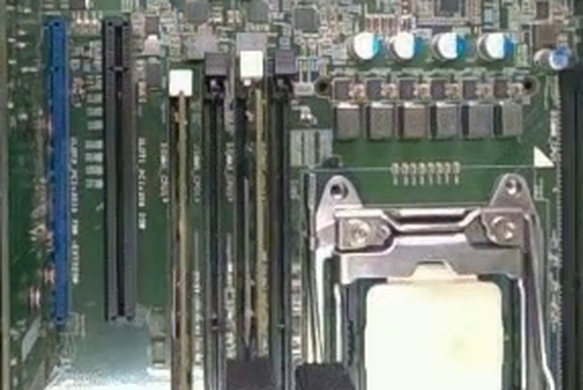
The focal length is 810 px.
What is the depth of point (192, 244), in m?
0.25
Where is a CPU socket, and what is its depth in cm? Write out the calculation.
Pixel: (439, 339)
Edge pixels: (309, 316), (541, 319)
Size in the image = sqrt((541 - 309)^2 + (319 - 316)^2) = 232 px
Physical size: about 7.5 cm
Distance from the camera = focal length * physical size / size in the image = 810 * 7.5 / 232 = 26.2 cm
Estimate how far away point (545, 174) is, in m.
0.26
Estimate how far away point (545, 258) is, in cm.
25.8
